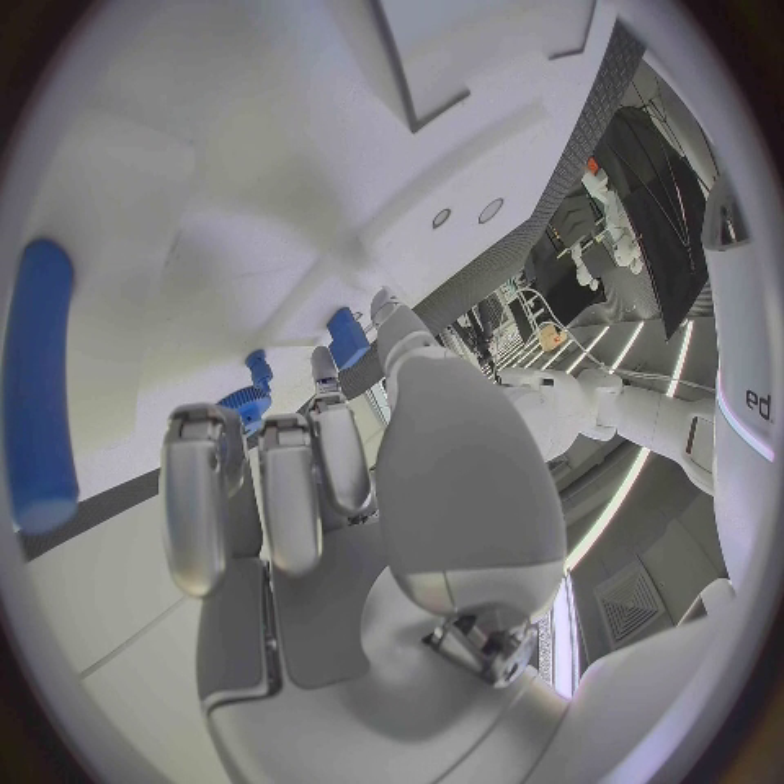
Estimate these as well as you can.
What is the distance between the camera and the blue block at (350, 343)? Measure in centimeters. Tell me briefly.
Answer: 13.5 centimetres.
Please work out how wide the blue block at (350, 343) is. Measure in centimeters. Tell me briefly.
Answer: Looks like 2.2 centimetres.
